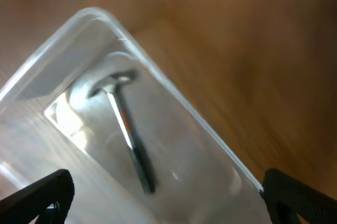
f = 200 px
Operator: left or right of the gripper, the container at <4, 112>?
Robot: left
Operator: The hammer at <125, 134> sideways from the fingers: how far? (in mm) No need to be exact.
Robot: left: 60
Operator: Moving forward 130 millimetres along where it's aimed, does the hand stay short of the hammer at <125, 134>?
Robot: Yes
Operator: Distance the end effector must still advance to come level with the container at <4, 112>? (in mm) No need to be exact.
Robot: 199
